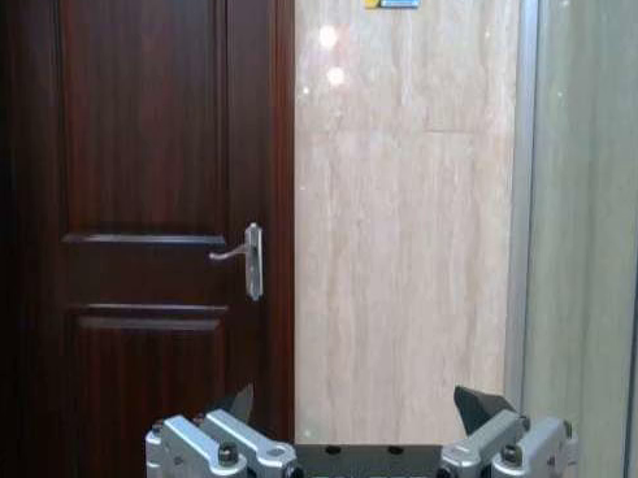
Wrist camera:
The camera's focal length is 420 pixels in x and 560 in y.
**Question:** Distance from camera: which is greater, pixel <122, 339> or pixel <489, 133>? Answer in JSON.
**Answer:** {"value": "pixel <122, 339>"}

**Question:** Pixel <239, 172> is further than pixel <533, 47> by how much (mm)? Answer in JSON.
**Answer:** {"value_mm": 167}

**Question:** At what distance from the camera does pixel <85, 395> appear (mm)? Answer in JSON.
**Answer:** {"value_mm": 1162}

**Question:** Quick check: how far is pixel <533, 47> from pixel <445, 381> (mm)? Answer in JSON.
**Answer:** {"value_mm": 605}

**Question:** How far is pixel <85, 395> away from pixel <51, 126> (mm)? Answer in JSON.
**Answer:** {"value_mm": 541}

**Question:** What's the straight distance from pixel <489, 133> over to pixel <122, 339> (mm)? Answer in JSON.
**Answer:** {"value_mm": 1012}

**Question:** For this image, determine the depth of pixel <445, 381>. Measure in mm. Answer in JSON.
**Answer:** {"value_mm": 997}

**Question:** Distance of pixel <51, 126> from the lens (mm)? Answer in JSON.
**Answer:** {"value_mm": 1127}

